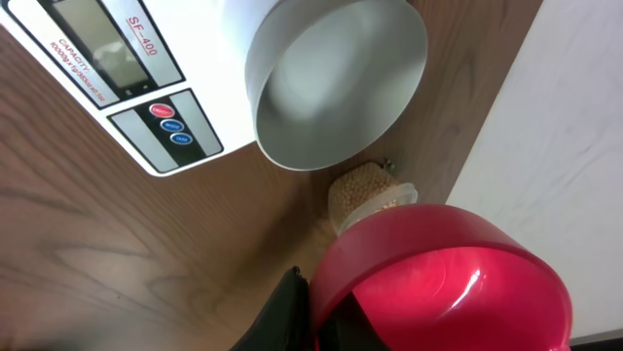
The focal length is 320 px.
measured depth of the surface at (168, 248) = 35.8 centimeters
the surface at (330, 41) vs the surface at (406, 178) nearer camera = the surface at (330, 41)
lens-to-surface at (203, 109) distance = 22.3 centimeters
